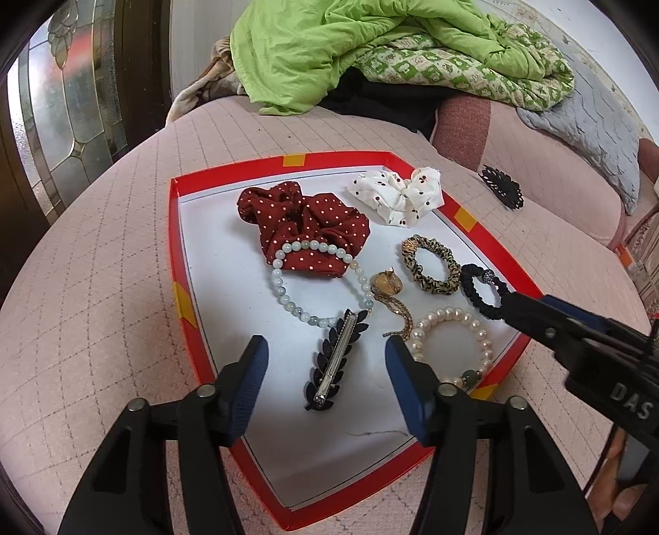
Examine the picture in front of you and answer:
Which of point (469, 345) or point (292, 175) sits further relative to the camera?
point (292, 175)

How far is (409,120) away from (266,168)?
40.8cm

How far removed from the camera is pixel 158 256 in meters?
0.174

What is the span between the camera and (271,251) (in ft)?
0.523

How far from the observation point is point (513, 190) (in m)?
0.329

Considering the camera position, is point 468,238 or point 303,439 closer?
point 303,439

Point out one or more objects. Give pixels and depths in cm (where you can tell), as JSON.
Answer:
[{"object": "red dotted scrunchie", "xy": [304, 223], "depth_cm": 17.7}, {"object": "pale green bead bracelet", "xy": [281, 290]}, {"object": "black leaf hair clip", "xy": [335, 359], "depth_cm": 13.3}, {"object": "red-rimmed white tray", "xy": [181, 296], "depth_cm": 12.5}, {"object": "grey cushion", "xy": [592, 123]}, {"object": "white scrunchie", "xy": [397, 197], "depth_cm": 20.6}]

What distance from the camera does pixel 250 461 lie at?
0.309ft

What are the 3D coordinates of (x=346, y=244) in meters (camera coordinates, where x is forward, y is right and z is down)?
(0.163, 0.012, -0.020)

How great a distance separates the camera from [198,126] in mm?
342

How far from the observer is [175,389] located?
4.60 inches

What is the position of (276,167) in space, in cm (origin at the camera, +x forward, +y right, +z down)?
(23.9, -5.2, -11.0)

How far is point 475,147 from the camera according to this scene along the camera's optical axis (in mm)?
426

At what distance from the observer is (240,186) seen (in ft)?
0.758

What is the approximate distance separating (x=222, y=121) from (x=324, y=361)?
1.402 ft

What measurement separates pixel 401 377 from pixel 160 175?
1.079 ft

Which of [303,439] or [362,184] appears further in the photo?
[362,184]

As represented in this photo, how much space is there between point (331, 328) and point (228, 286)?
7.5 centimetres
